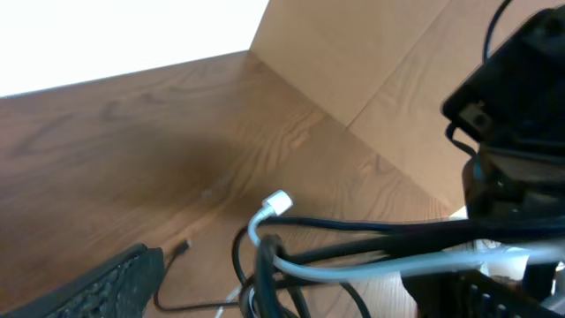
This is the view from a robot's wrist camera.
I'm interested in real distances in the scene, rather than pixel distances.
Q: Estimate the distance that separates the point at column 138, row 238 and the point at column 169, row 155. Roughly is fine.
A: Somewhere around 164 millimetres.
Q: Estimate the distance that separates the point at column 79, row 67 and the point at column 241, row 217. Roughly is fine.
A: Somewhere around 380 millimetres.
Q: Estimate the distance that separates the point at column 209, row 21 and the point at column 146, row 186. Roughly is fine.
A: Somewhere around 454 millimetres.
